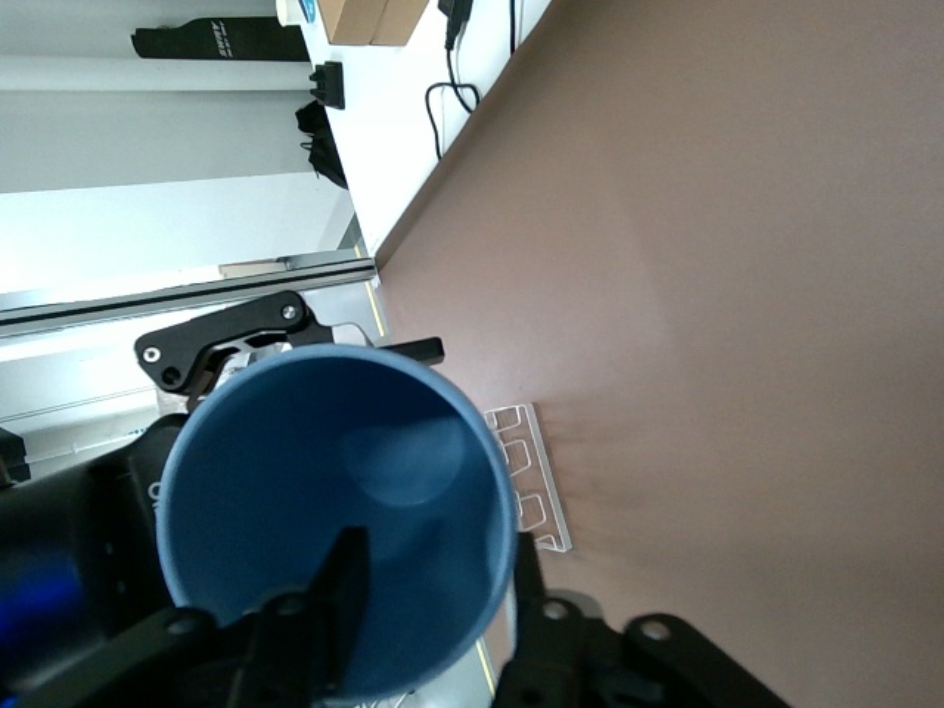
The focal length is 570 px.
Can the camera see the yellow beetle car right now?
no

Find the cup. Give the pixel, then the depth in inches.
column 341, row 503, 7.7 inches

